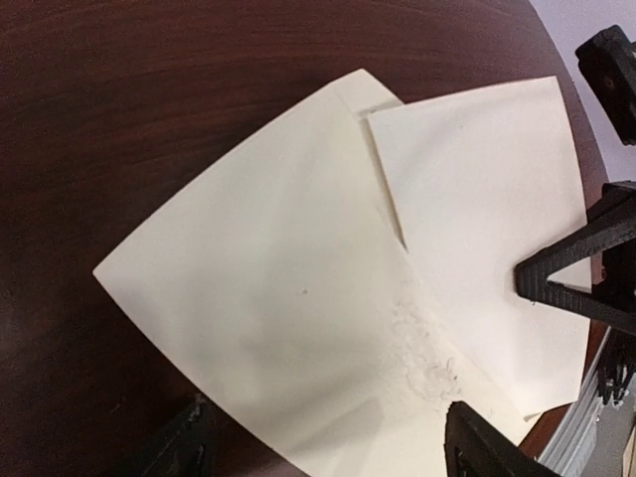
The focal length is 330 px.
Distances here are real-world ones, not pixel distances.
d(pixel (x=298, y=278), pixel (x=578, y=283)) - 132 mm
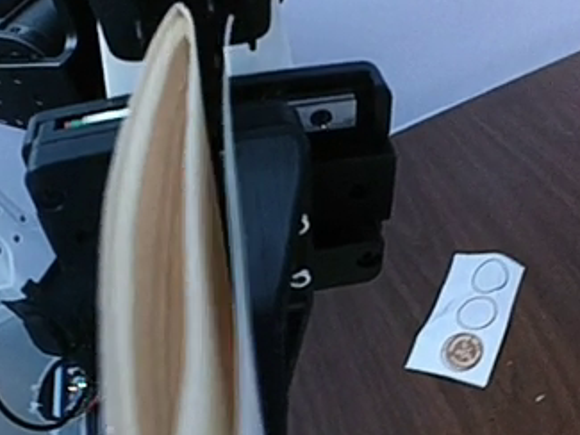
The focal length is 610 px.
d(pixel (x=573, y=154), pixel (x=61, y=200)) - 526 mm
